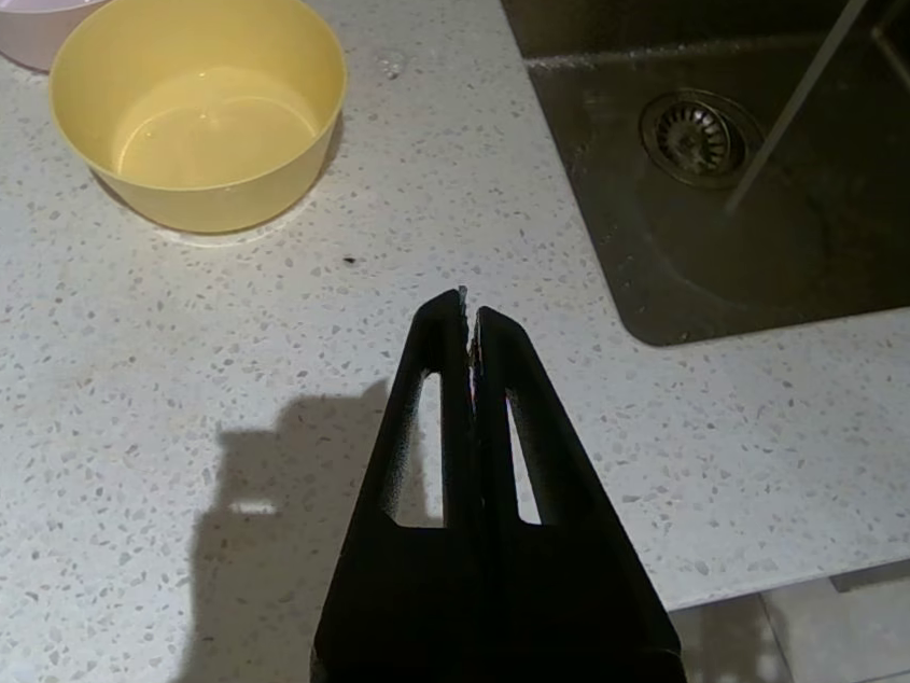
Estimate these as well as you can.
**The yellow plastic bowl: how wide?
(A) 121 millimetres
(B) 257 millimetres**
A

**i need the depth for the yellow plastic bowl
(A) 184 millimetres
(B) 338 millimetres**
B

